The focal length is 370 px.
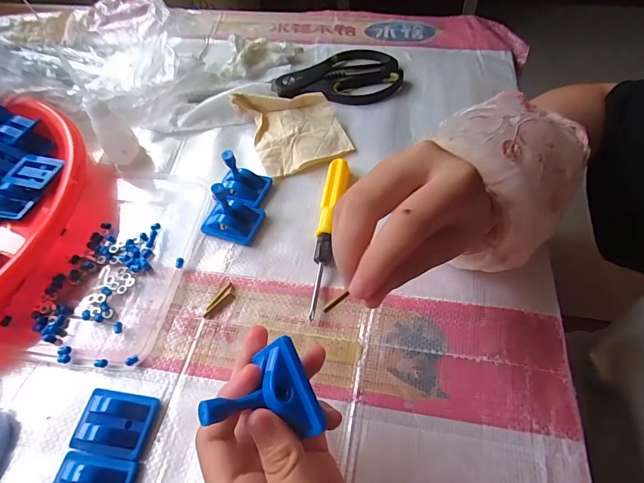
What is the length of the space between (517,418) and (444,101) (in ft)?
0.981

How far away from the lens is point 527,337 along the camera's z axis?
0.790 ft

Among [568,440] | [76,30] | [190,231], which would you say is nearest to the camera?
[568,440]

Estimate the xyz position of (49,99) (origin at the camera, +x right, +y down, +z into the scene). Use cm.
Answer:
(-27.2, -14.1, 37.4)

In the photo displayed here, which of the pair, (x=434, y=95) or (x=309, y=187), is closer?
(x=309, y=187)

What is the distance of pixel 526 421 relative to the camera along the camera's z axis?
215mm

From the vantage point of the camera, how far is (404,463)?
8.21 inches

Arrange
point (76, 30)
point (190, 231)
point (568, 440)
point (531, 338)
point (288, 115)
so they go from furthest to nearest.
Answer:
point (76, 30) → point (288, 115) → point (190, 231) → point (531, 338) → point (568, 440)

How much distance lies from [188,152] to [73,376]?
215mm

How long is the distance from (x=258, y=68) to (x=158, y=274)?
10.41 inches

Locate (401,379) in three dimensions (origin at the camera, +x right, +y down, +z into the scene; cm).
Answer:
(4.9, 8.6, 23.4)

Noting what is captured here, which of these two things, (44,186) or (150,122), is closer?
(44,186)

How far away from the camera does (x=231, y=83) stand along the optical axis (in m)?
0.418

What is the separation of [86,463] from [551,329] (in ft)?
0.950

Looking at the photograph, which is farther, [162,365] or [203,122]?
[203,122]

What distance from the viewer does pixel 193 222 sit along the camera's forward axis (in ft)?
1.033

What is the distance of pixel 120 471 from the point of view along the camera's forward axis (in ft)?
0.696

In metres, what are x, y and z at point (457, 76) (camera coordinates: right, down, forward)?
(0.149, -0.181, 0.409)

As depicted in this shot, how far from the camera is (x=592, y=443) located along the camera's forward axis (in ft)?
1.121

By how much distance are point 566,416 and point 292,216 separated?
228 millimetres

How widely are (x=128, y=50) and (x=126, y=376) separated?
0.358 metres

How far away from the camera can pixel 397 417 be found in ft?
0.731

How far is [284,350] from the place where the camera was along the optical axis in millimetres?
170
